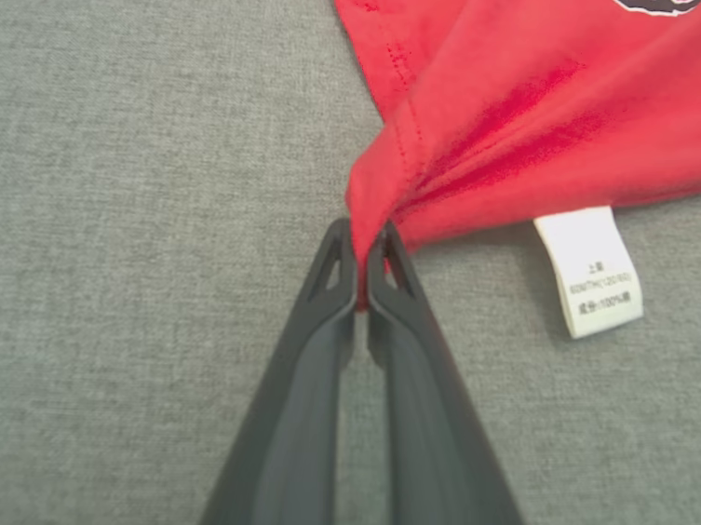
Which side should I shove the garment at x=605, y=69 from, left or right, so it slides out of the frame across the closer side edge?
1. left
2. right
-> 1.
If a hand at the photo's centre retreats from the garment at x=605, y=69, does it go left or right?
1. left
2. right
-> 1.
